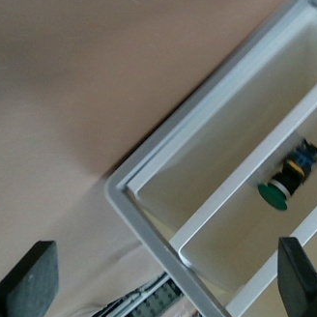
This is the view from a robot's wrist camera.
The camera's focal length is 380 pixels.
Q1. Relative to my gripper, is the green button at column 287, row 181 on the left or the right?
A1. Right

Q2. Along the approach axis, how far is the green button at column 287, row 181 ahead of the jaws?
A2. 22.7 cm

